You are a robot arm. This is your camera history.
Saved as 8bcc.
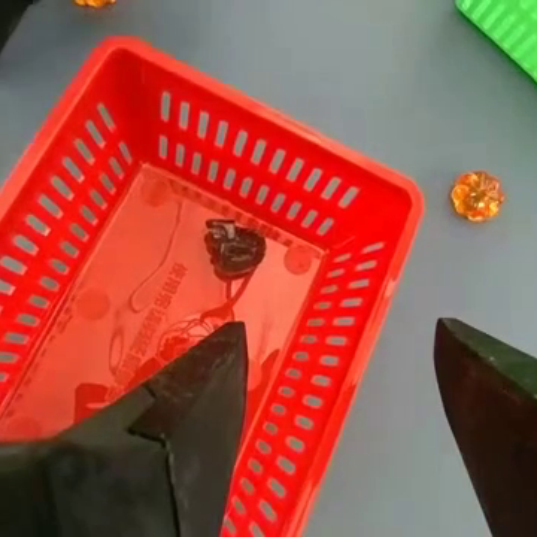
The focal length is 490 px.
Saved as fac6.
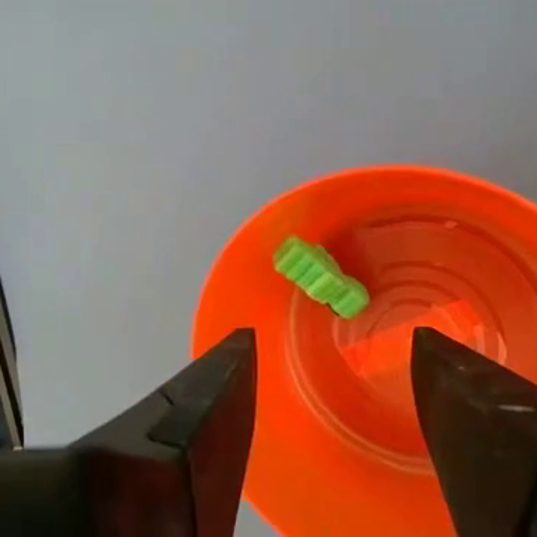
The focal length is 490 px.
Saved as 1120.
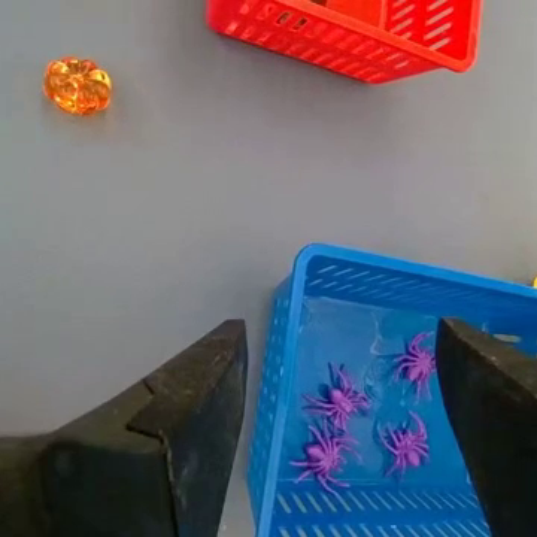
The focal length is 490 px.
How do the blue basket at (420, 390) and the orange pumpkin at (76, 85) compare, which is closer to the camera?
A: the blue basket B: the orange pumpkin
B: the orange pumpkin
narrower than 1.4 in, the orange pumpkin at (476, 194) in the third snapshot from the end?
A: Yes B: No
A: Yes
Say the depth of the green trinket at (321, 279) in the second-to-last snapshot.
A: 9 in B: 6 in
B: 6 in
